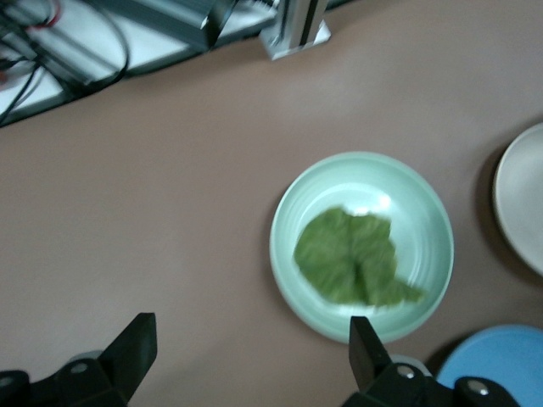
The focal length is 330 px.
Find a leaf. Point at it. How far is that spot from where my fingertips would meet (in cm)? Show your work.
Where the fingertips would meet: pixel (253, 331), depth ≈ 16.4 cm
Leaf: pixel (344, 252), depth ≈ 35.4 cm
Ahead = object depth - fingertip depth = 35.4 - 16.4 = 19.0 cm
Right of the fingertips ≈ 8.6 cm
Down from the fingertips ≈ -1.4 cm
Distance = √(ahead² + right² + down²) = √(19.0² + 8.6² + (-1.4)²) = 20.9 cm
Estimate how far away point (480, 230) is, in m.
0.387
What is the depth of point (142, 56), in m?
0.387
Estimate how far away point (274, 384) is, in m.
0.335
